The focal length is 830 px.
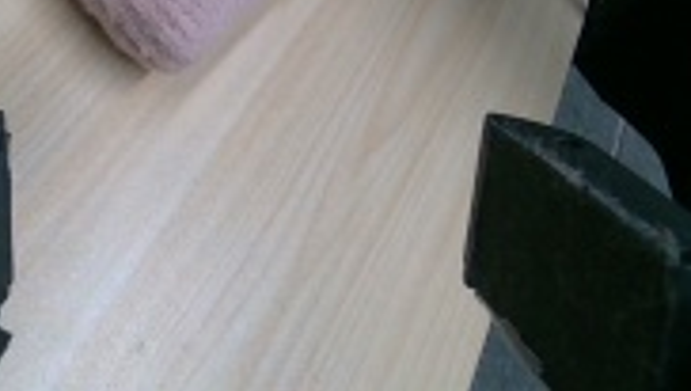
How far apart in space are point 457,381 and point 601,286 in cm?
17.3

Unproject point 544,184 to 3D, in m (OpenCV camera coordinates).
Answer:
(0.020, -0.001, 0.094)

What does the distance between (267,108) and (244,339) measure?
0.06 meters

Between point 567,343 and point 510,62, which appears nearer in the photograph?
point 567,343

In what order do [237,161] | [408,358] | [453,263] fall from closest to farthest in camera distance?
[237,161]
[408,358]
[453,263]

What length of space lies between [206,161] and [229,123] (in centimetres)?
1.4

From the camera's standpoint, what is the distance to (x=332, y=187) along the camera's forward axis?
0.772 ft

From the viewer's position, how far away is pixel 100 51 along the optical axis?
0.19 m

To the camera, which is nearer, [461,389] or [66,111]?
[66,111]

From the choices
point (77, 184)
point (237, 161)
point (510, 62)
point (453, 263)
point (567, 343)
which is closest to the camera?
point (567, 343)

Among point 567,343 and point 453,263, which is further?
point 453,263

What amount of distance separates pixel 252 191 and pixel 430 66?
0.328 ft

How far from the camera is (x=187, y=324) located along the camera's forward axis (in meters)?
0.19

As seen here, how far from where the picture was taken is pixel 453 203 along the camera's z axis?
27.4cm

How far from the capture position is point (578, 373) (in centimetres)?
8.9

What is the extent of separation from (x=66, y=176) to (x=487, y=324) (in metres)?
0.15

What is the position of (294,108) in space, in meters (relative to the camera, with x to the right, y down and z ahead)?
(-0.015, -0.025, 0.233)

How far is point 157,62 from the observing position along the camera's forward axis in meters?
0.18

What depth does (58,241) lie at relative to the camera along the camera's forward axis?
0.554 ft

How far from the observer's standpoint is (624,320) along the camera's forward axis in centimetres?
8.2

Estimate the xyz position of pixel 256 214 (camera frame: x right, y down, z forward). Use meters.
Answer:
(-0.023, 0.005, 0.212)

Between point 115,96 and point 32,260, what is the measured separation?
4.6cm

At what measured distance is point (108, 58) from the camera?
18.9 cm
